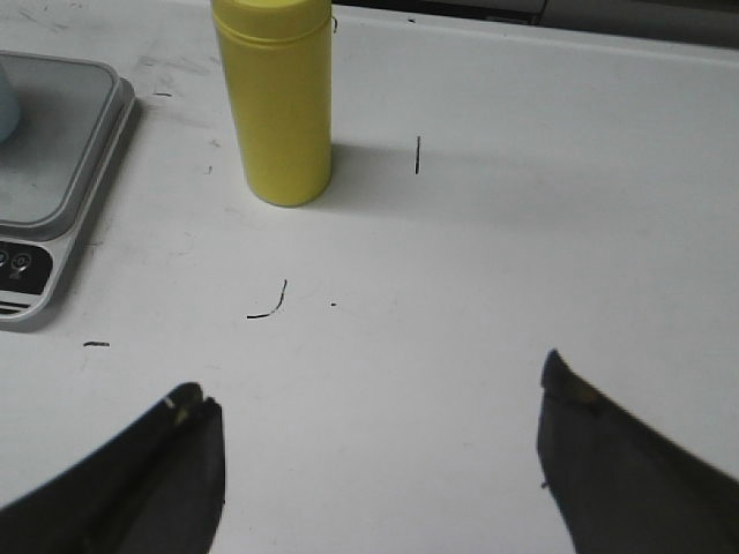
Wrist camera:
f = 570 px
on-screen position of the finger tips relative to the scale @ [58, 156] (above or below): Below
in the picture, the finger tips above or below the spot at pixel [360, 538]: Above
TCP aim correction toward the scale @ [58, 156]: Left 20.6 cm and up 0.5 cm
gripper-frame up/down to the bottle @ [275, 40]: Up 7.5 cm
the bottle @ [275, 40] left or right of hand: Left
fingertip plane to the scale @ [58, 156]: 27.6 cm
